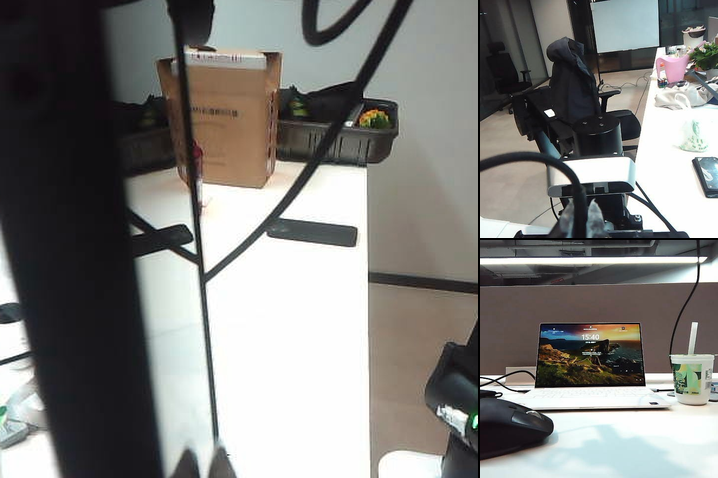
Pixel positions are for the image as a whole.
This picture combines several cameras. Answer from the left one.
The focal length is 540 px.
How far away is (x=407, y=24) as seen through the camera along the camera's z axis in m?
1.874

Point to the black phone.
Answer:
(159, 241)

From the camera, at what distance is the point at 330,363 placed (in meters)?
0.639

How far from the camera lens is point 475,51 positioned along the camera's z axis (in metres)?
1.870

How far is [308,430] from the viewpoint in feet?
1.761

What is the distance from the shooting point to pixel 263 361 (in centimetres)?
63.8

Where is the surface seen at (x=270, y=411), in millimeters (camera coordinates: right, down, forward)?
(33, 181, 559)

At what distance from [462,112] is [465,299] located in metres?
0.781

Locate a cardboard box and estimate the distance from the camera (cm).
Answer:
(227, 117), 120.8 cm

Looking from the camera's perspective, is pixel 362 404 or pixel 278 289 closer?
pixel 362 404

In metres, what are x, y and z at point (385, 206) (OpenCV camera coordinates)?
(0.589, -0.131, 2.174)

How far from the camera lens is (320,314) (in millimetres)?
740

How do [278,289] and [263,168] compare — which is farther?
[263,168]

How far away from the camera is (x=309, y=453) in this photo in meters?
0.508

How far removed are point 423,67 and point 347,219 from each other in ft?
3.652

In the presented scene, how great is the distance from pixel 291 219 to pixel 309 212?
0.217 ft

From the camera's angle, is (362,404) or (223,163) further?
(223,163)

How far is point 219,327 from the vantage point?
70.6cm

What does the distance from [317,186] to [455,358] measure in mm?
859
